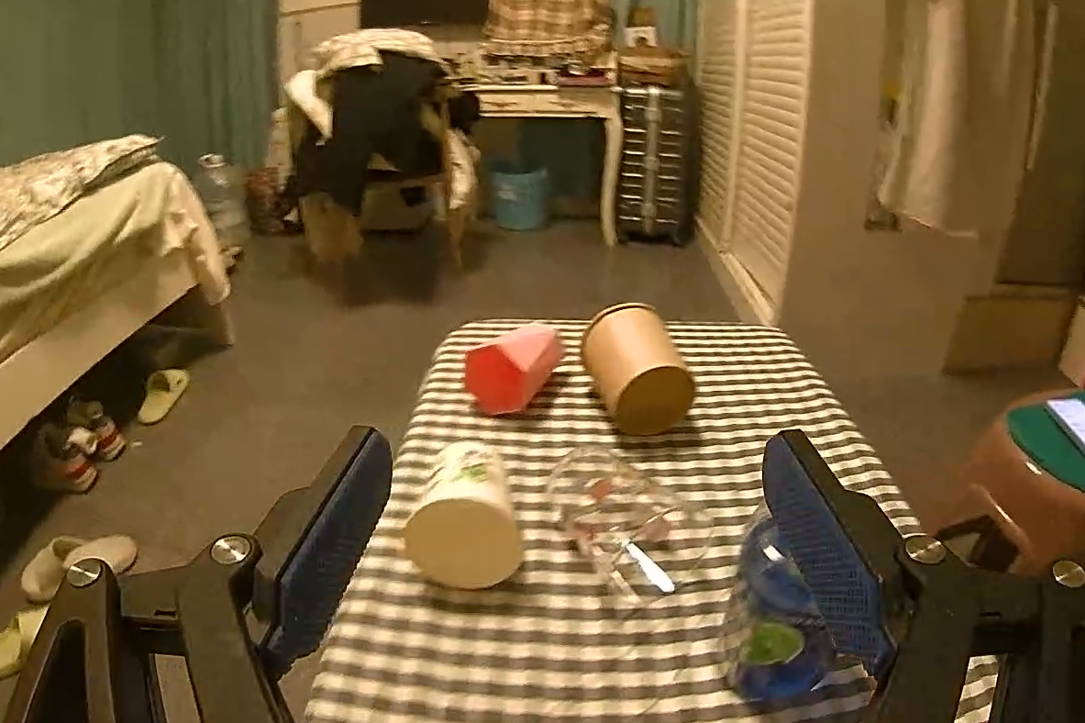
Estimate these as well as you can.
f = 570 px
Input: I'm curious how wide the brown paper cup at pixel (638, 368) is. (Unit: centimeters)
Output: Around 7.6 centimeters, I'd say.
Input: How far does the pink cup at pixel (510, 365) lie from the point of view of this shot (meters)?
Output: Close to 0.464 meters.
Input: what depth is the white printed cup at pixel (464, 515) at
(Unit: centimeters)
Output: I'd say 29.2 centimeters.
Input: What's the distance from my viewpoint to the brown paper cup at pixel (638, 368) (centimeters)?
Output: 43.8 centimeters.
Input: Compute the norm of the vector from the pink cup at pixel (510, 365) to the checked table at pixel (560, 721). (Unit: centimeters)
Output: Close to 29.0 centimeters.
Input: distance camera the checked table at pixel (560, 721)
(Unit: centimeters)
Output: The depth is 22.2 centimeters.
